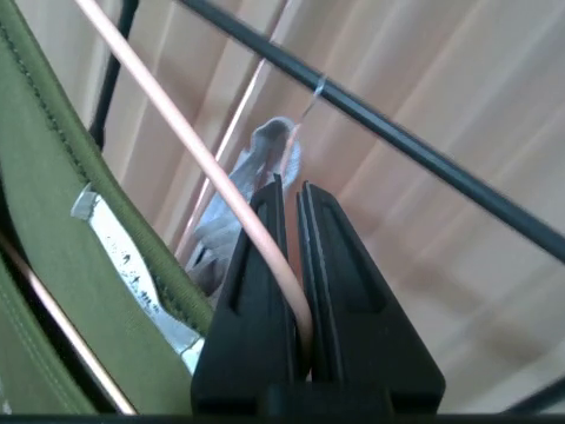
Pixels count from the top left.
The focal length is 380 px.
please estimate depth for the spot at pixel (357,157)
Report lengths in centimetres.
73
Tell me which of the spot at pixel (184,193) and the spot at pixel (361,226) is more distant from the lens.
spot at pixel (184,193)
How far does the spot at pixel (500,138) lie from the point of view of this shot in centimetres?
62
Find the depth of the spot at pixel (522,98). Report lengths in centimetres.
59
